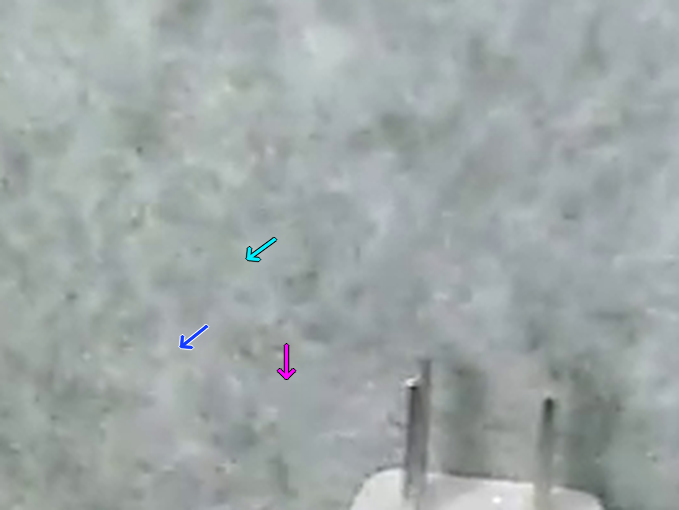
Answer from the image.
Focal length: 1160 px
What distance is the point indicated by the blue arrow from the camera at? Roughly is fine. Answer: ~0.12 m
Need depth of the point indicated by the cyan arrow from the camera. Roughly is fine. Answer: ~0.11 m
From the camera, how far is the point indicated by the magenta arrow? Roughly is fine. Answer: ~0.12 m
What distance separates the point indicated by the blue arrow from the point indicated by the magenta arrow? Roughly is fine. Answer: ~0.01 m
